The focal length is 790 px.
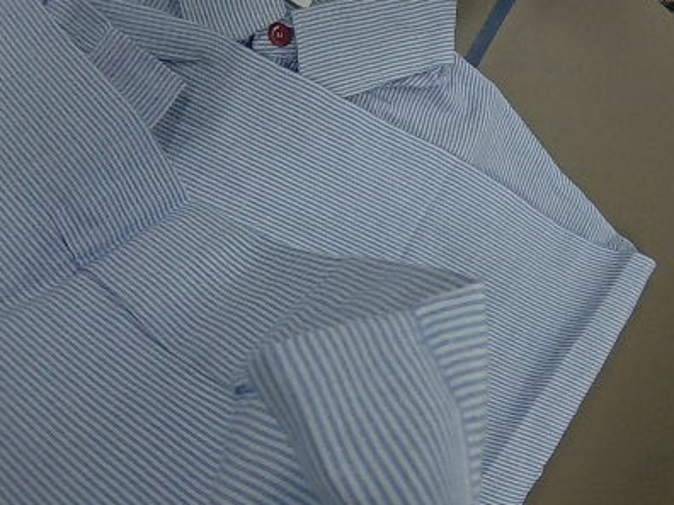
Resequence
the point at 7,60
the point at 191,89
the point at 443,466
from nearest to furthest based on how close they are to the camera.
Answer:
the point at 443,466, the point at 7,60, the point at 191,89

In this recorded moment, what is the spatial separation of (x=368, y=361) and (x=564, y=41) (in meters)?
0.364

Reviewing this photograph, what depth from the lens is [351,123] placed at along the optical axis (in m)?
0.431

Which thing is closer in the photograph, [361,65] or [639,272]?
[361,65]

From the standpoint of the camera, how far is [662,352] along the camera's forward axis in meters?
0.527

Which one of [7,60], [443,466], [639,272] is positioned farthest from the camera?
[639,272]

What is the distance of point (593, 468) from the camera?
507 millimetres

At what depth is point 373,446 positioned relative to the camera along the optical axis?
0.185 m

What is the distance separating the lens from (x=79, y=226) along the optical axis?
385 mm

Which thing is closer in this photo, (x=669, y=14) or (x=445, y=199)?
(x=445, y=199)

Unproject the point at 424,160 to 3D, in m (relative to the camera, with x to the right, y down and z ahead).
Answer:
(0.050, -0.053, 0.450)

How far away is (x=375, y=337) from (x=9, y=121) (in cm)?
25.2

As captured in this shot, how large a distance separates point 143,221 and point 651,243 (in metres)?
0.330

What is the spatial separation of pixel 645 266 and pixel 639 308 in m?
0.035

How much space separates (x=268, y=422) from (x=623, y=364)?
0.375 m

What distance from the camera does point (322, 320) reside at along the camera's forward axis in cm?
20.7

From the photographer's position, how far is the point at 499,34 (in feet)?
1.553

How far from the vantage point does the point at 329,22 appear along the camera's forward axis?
41.9cm

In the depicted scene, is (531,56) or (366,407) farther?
(531,56)

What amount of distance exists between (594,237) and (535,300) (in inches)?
2.40

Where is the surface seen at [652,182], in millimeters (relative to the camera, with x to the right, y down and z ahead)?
(213, -47, 520)

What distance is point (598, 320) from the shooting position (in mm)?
483

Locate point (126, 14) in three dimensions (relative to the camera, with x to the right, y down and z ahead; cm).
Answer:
(-10.2, -11.6, 38.9)
